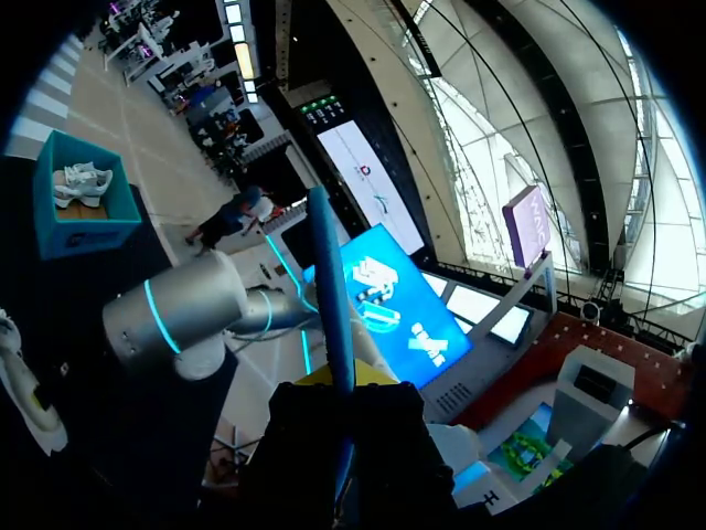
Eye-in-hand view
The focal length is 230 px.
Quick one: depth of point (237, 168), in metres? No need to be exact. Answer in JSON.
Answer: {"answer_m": 5.87}
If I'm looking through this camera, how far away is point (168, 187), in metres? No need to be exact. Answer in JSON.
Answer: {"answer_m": 2.47}
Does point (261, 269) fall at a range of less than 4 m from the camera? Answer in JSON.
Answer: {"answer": false}
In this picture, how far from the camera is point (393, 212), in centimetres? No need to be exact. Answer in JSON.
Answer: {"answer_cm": 648}
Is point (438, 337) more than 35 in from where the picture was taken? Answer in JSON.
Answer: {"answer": true}
